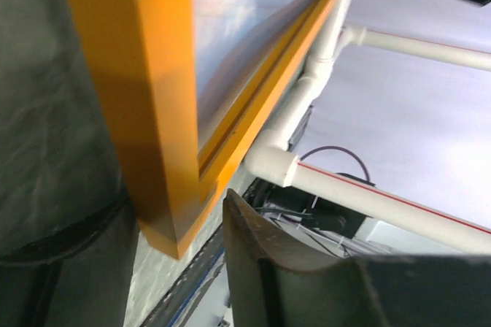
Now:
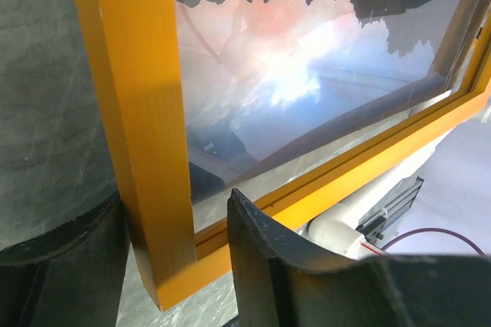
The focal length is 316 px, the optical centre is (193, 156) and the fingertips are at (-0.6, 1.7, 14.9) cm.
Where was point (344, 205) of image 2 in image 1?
[273, 130]
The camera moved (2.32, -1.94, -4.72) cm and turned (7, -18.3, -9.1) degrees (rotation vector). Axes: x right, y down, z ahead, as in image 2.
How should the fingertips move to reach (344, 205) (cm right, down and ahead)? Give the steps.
Match in image 1: (273, 130)
Lens distortion: small
With the camera's turn undone = (273, 130) rotated by (-7, 18.3, 9.1) degrees = (395, 192)
Shift in x = 395 - 344 = 51 px
Pixels from centre = 395 - 193 = 202 px
Depth = (focal length * move right - pixels from centre * move ahead) / shift = (316 * 2.32 - 202 * (-4.72)) / 51 = (733.12 - (-953.44)) / 51 = 1686.56 / 51 = 33.1 cm
Right of the camera ~ 16.0 cm
Down from the camera ~ 5.2 cm
From the fingertips = (right, down, depth) - fingertips = (16.0, 5.2, 33.1) - (-0.6, 1.7, 14.9) = (16.6, 3.5, 18.2) cm
Would closing now pinch that exact spot? no
